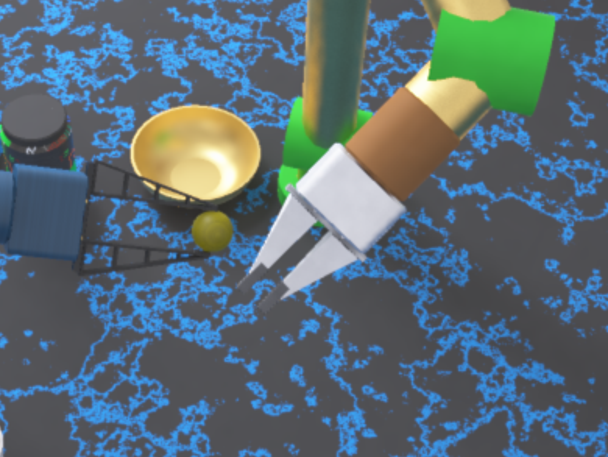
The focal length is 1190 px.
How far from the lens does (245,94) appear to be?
1.691 meters

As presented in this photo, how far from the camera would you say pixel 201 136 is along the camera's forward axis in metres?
1.610

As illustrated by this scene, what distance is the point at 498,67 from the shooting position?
3.324 feet

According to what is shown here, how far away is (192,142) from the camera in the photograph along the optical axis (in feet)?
5.279

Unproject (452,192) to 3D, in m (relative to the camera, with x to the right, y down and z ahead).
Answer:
(0.199, -0.048, 1.598)

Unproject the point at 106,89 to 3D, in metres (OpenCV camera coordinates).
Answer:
(-0.279, -0.197, 1.679)

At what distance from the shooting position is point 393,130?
103.1 centimetres

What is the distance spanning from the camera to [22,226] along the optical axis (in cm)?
105.1

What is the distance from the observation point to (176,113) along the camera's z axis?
1592 millimetres

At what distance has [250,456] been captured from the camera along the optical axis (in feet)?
4.353

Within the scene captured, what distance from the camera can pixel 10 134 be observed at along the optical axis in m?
1.411
